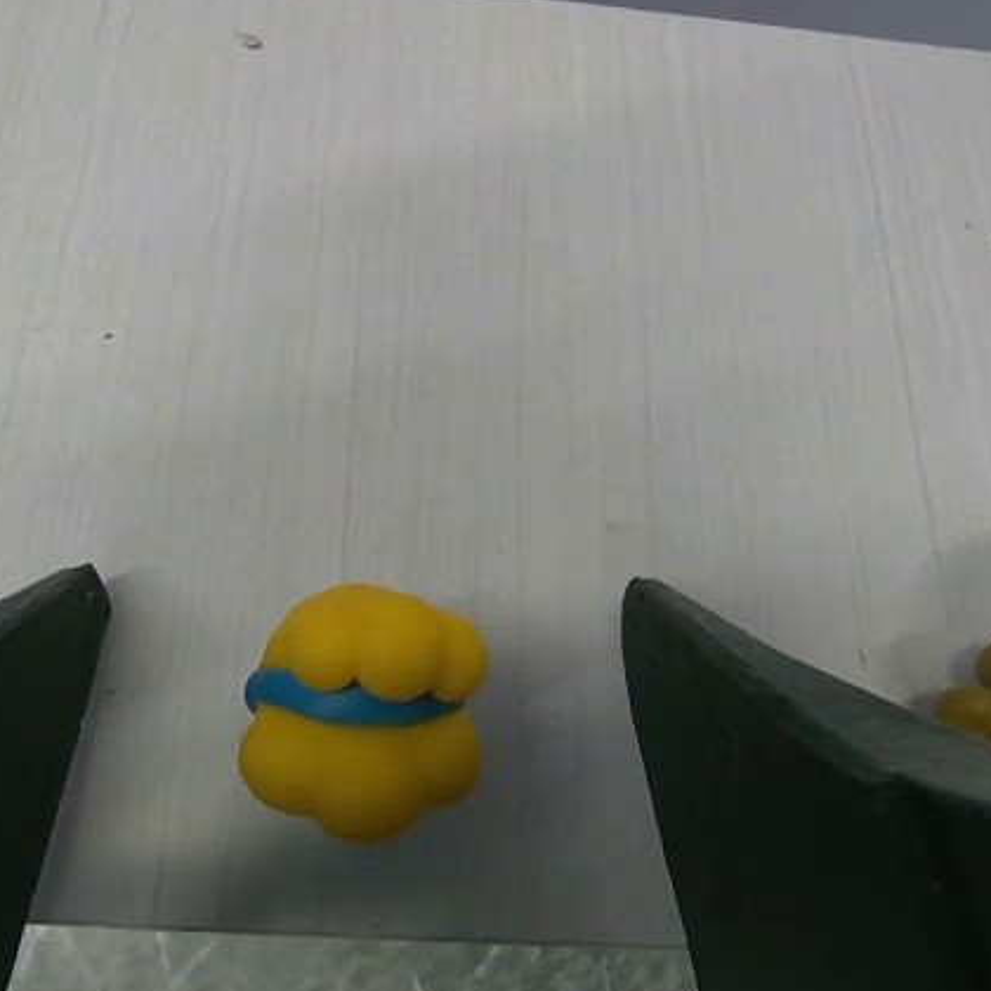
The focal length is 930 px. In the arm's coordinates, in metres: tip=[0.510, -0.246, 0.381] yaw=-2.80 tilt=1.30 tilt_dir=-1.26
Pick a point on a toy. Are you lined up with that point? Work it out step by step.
Toy: at (359, 739)
Going straight down, the gripper lands at: (359, 594)
Offset right in the picture ≈ -0.001 m
Offset up in the picture ≈ -0.026 m
Picture right, in the arm's axes = (cos(yaw), sin(yaw)) = (cos(-2.80), sin(-2.80)) = (-0.942, -0.335)
Picture up, in the arm's axes = (-sin(yaw), cos(yaw)) = (0.335, -0.942)
Move = offset right × picture right + offset up × picture up = -0.001 × (-0.942, -0.335) + (-0.026) × (0.335, -0.942) = (-0.008, 0.025) m
Goal = tip + move = (0.510, -0.246) + (-0.008, 0.025) = (0.502, -0.221) m
Length of the move = √((-0.008)² + 0.025²) = 0.026 m
Lined up (within 0.02 m)? 0.026 ≥ 0.02, so no
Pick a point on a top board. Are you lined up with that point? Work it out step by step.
Top board: at (239, 289)
Going straight down, the gripper lands at: (359, 594)
Offset right in the picture ≈ -0.025 m
Offset up in the picture ≈ 0.064 m
Picture right, in the arm's axes = (cos(yaw), sin(yaw)) = (cos(-2.80), sin(-2.80)) = (-0.942, -0.335)
Picture up, in the arm's axes = (-sin(yaw), cos(yaw)) = (0.335, -0.942)
Move = offset right × picture right + offset up × picture up = -0.025 × (-0.942, -0.335) + 0.064 × (0.335, -0.942) = (0.045, -0.052) m
Goal = tip + move = (0.510, -0.246) + (0.045, -0.052) = (0.555, -0.298) m
Length of the move = √(0.045² + (-0.052)²) = 0.069 m
Lined up (within 0.02 m)? 0.069 ≥ 0.02, so no
